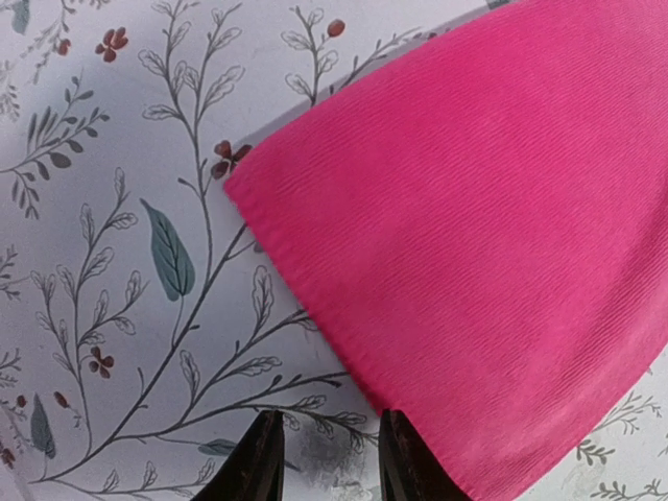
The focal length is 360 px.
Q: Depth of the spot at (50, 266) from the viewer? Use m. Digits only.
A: 0.108
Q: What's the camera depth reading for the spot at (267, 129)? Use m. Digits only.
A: 0.106
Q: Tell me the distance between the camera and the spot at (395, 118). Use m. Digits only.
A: 0.106
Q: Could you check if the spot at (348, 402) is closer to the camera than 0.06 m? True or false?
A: False
